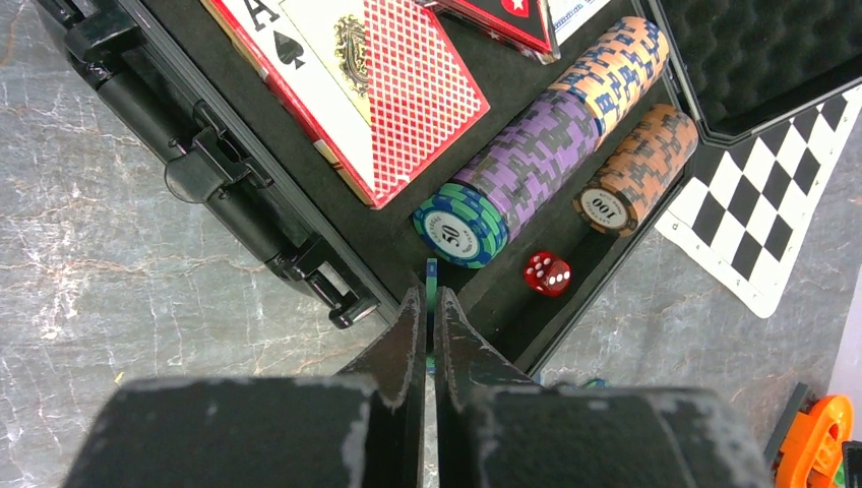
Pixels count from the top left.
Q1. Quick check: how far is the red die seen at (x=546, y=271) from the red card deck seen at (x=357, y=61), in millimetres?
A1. 136

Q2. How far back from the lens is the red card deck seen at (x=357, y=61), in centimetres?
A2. 15.2

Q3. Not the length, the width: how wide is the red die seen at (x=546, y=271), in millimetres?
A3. 24

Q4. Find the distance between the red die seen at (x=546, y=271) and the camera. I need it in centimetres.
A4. 22.7

